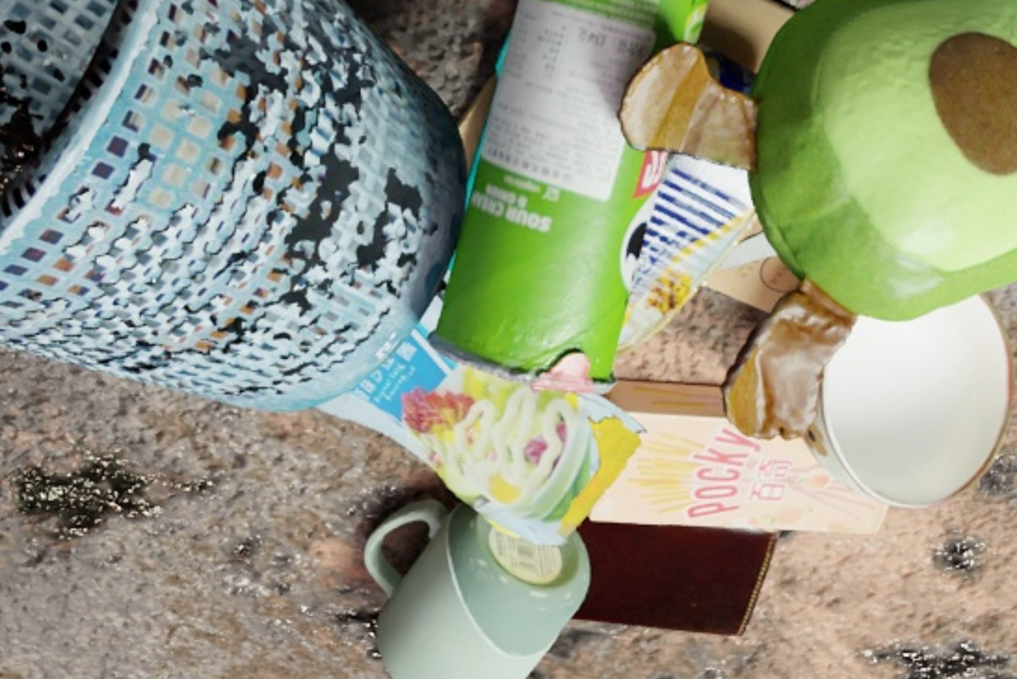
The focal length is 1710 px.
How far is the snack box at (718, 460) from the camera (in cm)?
88.0
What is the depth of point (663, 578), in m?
0.93
